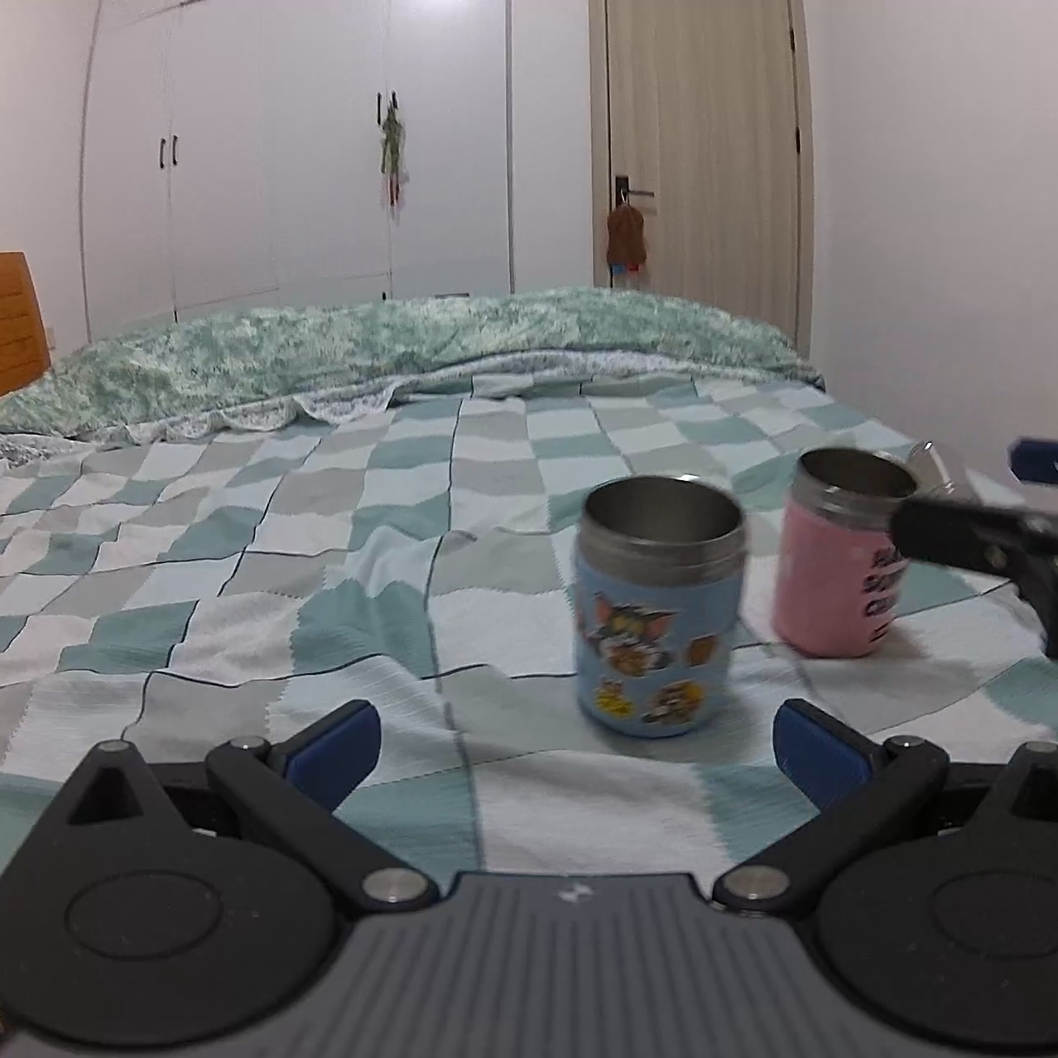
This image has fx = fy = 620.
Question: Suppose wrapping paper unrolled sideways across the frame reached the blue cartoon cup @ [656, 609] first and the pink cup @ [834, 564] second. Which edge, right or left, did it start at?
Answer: left

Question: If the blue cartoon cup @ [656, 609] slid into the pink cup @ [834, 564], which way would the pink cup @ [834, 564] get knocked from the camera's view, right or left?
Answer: right

